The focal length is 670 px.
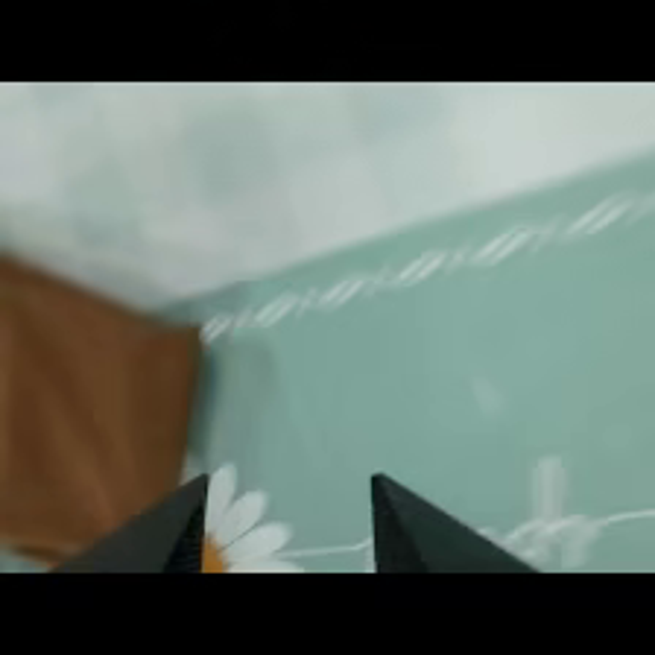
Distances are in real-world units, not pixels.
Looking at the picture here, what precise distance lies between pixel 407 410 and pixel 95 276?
0.584 feet

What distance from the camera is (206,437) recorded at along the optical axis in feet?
1.115

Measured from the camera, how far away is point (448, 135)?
274 mm

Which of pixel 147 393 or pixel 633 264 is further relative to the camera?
pixel 147 393

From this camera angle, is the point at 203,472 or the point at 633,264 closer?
the point at 633,264

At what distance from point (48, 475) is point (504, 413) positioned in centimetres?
24.1

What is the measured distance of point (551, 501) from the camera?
269mm

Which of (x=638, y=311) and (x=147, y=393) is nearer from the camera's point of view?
(x=638, y=311)

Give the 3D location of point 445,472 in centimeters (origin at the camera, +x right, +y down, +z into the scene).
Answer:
(6.9, 4.6, 28.7)

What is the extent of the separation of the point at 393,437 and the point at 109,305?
16.2 cm

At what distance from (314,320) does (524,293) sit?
91 millimetres

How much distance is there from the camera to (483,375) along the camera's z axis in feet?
0.899

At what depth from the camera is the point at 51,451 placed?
0.365 m

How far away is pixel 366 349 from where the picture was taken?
295 mm

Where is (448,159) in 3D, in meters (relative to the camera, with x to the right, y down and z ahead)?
(0.067, -0.084, 0.274)

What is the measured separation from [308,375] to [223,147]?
0.112 meters

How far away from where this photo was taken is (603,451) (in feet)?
0.844

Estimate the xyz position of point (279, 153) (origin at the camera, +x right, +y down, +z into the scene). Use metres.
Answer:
(-0.002, -0.095, 0.302)

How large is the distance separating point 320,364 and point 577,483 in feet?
0.384

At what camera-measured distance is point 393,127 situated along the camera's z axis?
282mm

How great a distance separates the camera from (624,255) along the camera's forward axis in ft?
0.817
